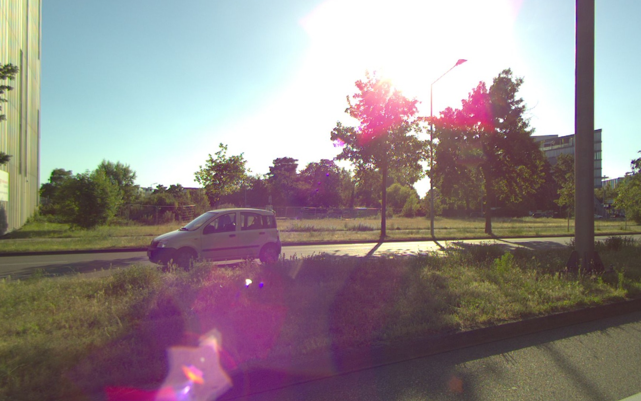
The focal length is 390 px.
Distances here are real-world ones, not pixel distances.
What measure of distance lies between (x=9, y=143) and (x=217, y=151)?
15491 mm

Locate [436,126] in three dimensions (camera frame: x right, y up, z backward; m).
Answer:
(7.90, 4.87, -27.06)

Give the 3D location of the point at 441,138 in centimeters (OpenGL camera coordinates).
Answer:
(820, 406, -2690)

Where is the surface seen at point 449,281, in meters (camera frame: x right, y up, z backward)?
(2.13, -1.30, -6.56)

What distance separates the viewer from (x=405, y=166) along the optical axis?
25.5 metres

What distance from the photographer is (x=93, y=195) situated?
25094 millimetres

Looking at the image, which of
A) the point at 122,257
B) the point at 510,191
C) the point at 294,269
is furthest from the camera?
the point at 510,191

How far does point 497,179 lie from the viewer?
1193 inches

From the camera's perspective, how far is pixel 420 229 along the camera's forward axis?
2882 cm

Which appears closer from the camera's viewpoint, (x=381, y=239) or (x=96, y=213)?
(x=381, y=239)

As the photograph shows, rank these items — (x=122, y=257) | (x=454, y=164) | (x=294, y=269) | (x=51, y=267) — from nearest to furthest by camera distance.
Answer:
(x=294, y=269)
(x=51, y=267)
(x=122, y=257)
(x=454, y=164)

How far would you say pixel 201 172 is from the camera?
18.5 m

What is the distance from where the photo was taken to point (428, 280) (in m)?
6.84

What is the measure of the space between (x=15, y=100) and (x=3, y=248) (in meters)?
16.9

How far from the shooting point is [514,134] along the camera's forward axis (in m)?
26.1

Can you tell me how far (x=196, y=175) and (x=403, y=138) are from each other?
36.6 ft

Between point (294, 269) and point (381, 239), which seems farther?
point (381, 239)

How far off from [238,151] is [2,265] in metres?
10.7

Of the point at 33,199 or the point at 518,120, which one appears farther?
the point at 33,199

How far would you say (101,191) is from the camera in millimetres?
26151

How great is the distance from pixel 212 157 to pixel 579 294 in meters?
15.5

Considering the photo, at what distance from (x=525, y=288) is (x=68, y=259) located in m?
11.8

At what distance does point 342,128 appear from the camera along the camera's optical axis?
23.3 metres
